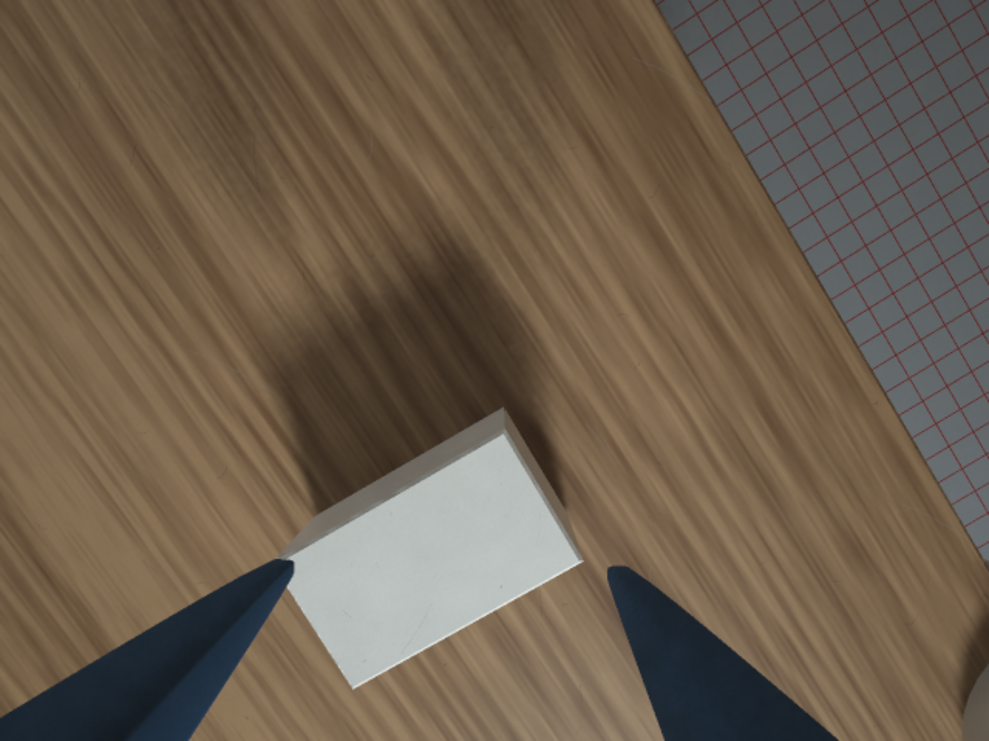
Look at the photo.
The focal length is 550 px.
[INFO] the block separation from fingertips: 0.025 m
[INFO] the point at (105,451) separation from fingertips: 0.160 m
[INFO] the point at (226,399) separation from fingertips: 0.122 m
[INFO] the point at (464,243) separation from fingertips: 0.120 m
